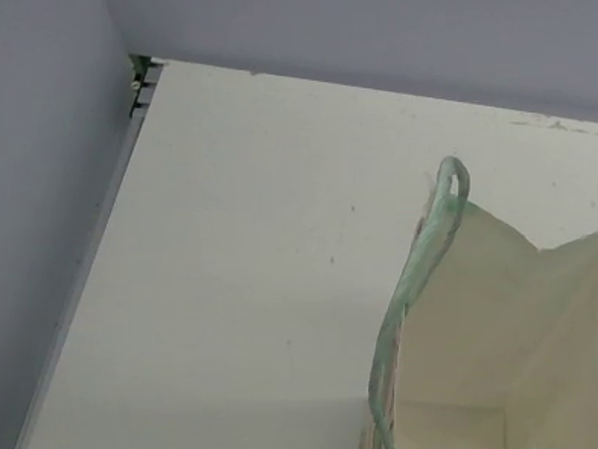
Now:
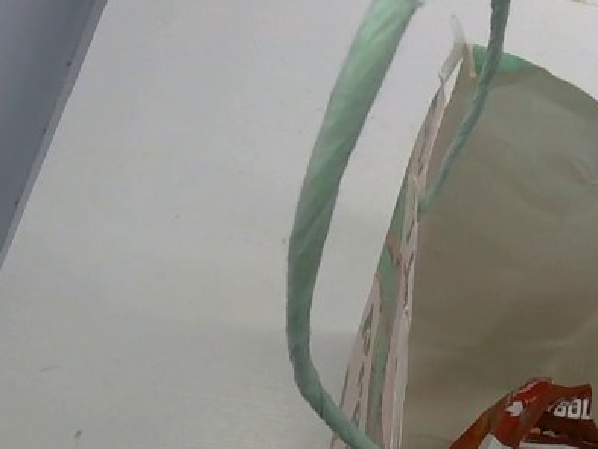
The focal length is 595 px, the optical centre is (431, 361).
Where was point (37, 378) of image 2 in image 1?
out of view
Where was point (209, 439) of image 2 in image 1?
out of view
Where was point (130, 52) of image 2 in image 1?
[151, 193]
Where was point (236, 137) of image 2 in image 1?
[244, 257]
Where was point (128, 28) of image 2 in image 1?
[149, 173]
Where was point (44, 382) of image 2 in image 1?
out of view
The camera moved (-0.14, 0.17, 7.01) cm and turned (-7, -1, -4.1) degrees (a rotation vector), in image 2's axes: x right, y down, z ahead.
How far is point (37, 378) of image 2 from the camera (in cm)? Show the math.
Match in image 1: out of view, so can't triangulate
Estimated depth: about 37.6 cm
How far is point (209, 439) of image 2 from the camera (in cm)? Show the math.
Match in image 1: out of view, so can't triangulate
Estimated depth: about 37.9 cm
